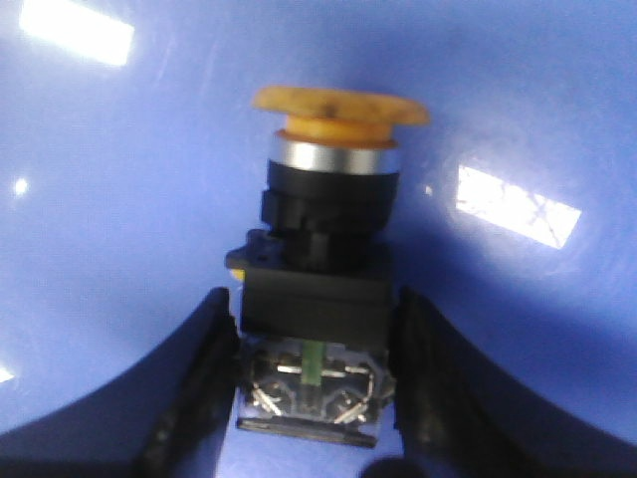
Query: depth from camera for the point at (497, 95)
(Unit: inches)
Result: 5.0
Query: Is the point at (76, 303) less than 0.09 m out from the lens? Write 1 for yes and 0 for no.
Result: 0
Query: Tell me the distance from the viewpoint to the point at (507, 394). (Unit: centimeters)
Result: 7.9
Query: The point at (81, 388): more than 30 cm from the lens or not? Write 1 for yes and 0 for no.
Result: 0
